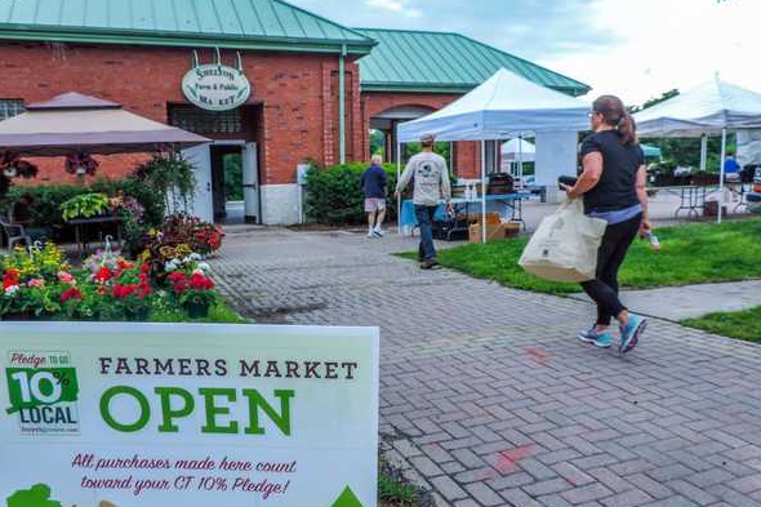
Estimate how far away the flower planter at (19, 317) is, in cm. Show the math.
Endpoints: (2, 316), (37, 316)
Actual size ≈ 24.5 cm
Apparent size = 37 - 2 = 35 px
Focal length ≈ 680 px
Depth = focal length × actual size / apparent size = 680 × 24.5 / 35 = 476.0 cm
